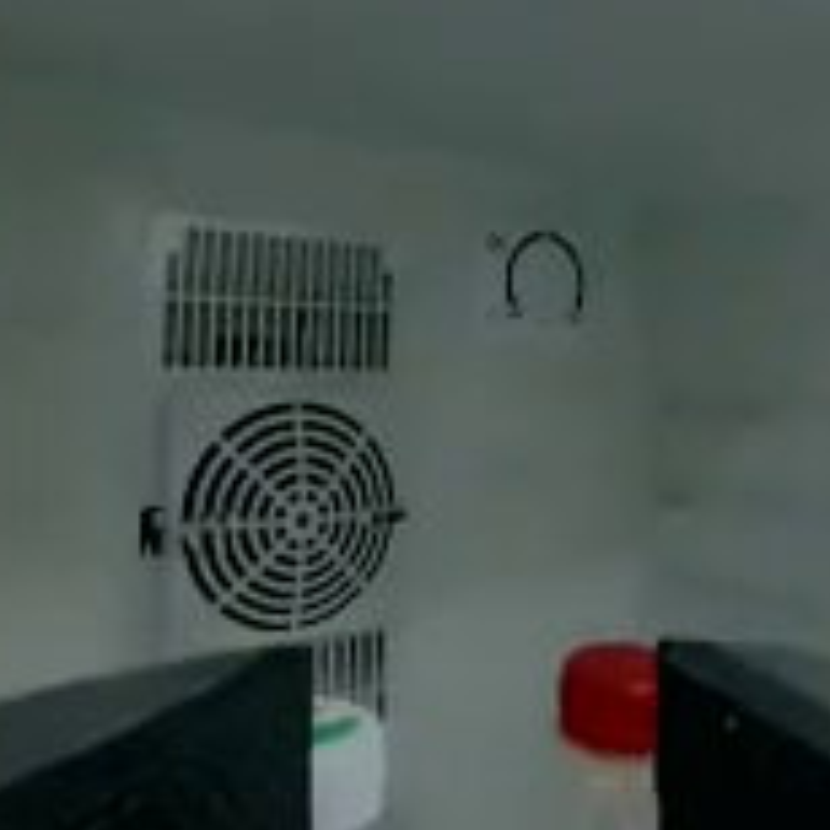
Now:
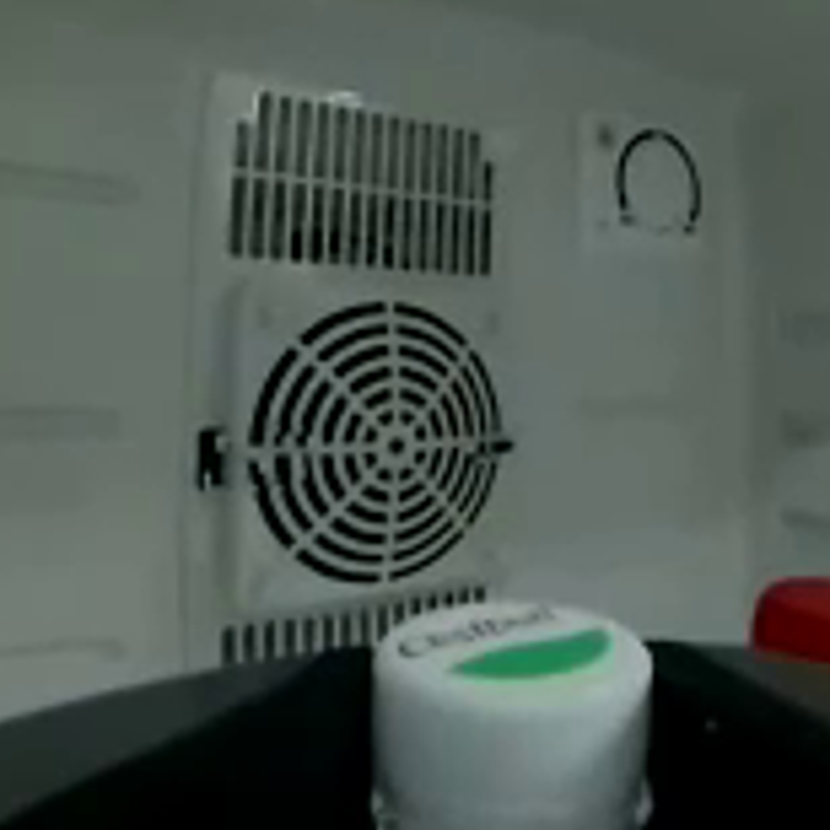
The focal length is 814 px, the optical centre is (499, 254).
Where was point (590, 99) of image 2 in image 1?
[480, 210]
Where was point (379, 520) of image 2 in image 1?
[288, 580]
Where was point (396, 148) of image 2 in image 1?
[305, 266]
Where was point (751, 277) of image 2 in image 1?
[633, 358]
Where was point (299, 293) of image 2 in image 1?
[220, 395]
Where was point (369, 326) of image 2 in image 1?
[279, 422]
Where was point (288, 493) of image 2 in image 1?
[212, 560]
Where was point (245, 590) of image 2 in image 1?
[178, 638]
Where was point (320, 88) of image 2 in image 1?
[238, 219]
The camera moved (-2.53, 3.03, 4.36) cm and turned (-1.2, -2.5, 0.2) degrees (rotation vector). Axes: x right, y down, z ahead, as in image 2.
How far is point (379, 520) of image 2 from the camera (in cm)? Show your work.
In image 1: (288, 580)
Lens distortion: too large to triangulate
Depth ≈ 21.8 cm
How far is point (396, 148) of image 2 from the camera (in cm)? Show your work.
In image 1: (305, 266)
Lens distortion: small
With the camera's turn undone = (305, 266) rotated by (1.2, 2.5, -0.2) degrees = (342, 250)
Shift in y = 250 - 148 = 102 px
Pixels from centre = 250 - 254 = -4 px
Depth = (focal length · move down - pixels from centre · move ahead) / shift = (814 · 3.03 - (-4) · 4.36) / 102 = (2466.42 - (-17.44)) / 102 = 2483.86 / 102 = 24.4 cm
